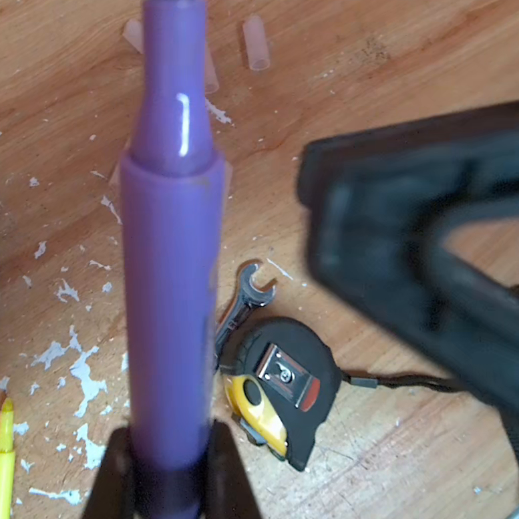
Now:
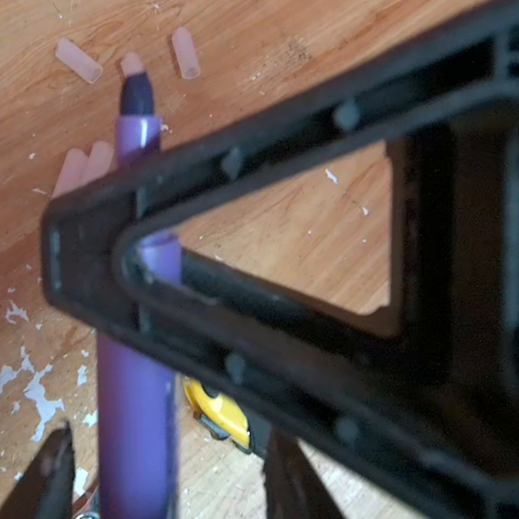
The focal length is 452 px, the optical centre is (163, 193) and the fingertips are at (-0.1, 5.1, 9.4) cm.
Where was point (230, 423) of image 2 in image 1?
[269, 431]
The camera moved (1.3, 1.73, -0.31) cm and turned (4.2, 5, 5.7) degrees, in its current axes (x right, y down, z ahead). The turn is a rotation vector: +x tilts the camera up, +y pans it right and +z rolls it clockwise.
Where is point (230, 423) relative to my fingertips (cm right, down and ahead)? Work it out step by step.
In image 1: (269, 431)
Lens distortion: small
Without the rotation = (269, 431) rotated by (-4.2, -5, -5.7) degrees = (257, 460)
Disparity in y = 460 - 423 = 37 px
Pixels from centre = 460 - 193 = 267 px
Depth = (focal length * move down - pixels from centre * move ahead) / disparity = (452 * 1.73 - 267 * (-0.31)) / 37 = (781.96 - (-82.77)) / 37 = 864.73 / 37 = 23.4 cm
Right of the camera: about 3.5 cm
Down from the camera: about 11.2 cm
From the fingertips = (right, down, depth) - fingertips = (3.5, 11.2, 23.4) - (-0.1, 5.1, 9.4) = (3.6, 6.1, 14.0) cm
Would closing now pinch that exact spot? no
